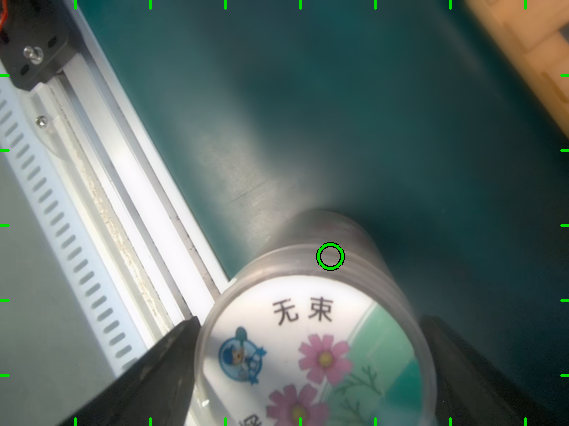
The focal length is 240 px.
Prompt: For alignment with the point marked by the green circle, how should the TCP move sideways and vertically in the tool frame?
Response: 0.009 metres right, then 0.031 metres up.

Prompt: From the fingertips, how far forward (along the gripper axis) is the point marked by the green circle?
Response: About 0.007 metres.

